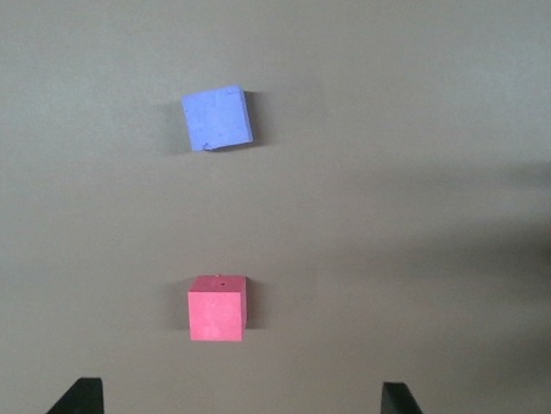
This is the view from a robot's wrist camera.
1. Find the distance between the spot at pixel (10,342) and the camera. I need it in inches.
23.8 inches
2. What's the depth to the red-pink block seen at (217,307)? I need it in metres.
0.529 metres
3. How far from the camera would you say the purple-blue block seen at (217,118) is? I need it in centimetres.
49.6 centimetres
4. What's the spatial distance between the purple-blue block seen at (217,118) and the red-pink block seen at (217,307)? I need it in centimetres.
20.8 centimetres
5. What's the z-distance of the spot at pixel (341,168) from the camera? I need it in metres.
0.559 metres
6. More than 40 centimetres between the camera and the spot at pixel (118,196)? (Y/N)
Y
